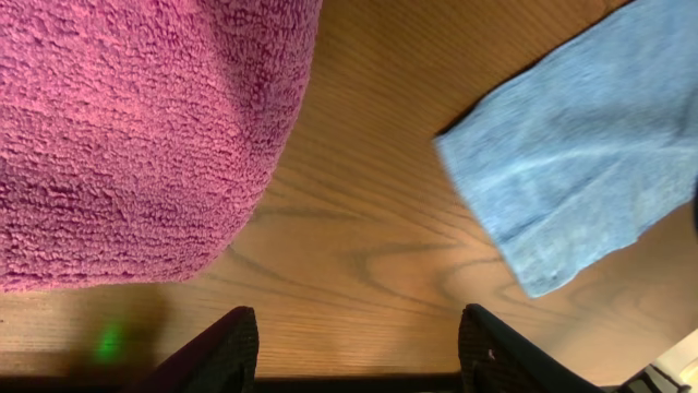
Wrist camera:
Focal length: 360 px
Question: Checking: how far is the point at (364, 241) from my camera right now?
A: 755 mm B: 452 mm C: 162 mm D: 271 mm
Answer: D: 271 mm

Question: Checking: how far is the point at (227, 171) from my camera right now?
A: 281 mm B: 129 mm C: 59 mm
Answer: B: 129 mm

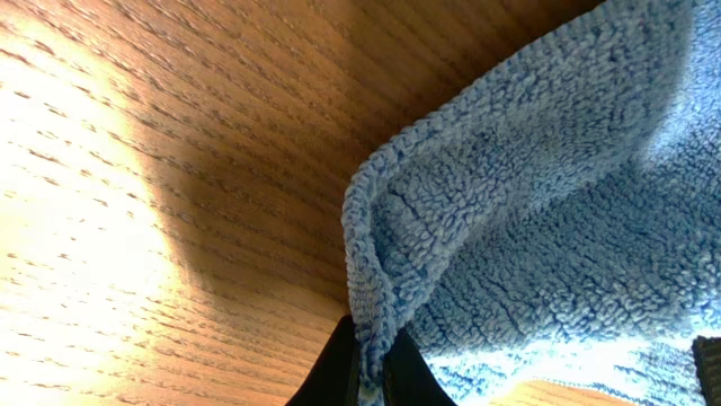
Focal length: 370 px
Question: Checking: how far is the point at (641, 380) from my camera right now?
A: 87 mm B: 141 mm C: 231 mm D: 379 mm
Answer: B: 141 mm

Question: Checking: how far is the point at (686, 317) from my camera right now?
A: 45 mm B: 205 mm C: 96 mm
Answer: C: 96 mm

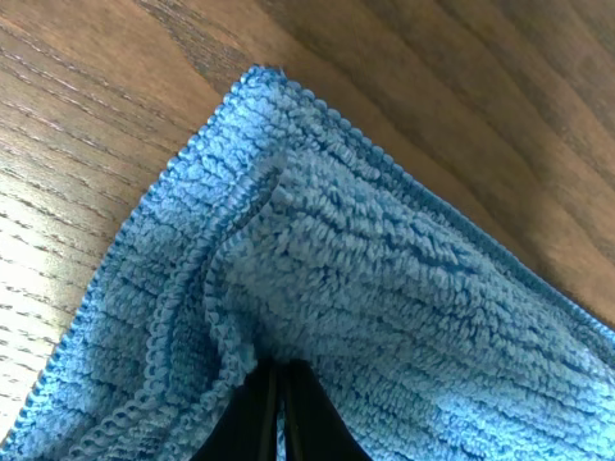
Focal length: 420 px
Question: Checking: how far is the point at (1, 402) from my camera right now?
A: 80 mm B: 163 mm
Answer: A: 80 mm

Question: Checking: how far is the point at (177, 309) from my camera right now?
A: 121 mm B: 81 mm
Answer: B: 81 mm

